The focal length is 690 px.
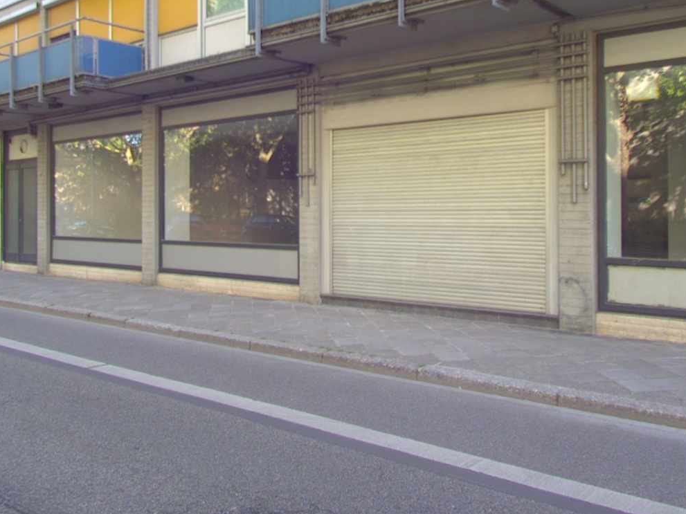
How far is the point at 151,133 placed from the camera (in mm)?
12735

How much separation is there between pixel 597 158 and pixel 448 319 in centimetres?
269

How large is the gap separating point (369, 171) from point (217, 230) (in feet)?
33.7

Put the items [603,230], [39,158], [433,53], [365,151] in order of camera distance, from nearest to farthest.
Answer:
[603,230], [433,53], [365,151], [39,158]

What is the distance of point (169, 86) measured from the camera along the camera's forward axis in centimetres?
1172

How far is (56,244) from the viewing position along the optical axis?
49.5 ft

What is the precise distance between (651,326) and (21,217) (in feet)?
45.4

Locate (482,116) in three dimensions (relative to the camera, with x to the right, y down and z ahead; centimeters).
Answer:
(177, -175, 886)

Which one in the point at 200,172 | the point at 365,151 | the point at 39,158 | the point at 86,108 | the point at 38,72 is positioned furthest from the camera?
the point at 200,172

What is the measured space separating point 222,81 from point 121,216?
262 inches

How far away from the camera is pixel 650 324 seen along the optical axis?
7.84 meters

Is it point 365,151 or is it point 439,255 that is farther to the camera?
point 365,151

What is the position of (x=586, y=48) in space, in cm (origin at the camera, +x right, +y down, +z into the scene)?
(275, -230, 791)

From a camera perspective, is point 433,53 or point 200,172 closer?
point 433,53

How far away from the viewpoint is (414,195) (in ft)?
31.2

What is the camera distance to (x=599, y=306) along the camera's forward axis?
8.08 m

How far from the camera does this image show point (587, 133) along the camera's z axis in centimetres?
800

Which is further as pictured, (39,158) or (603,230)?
(39,158)

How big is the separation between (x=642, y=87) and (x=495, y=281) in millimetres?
2773

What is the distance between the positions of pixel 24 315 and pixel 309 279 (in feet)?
15.3

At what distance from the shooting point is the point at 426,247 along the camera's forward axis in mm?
9435

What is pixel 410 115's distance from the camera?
951 centimetres

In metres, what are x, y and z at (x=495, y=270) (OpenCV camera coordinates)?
(1.90, 0.14, 8.90)
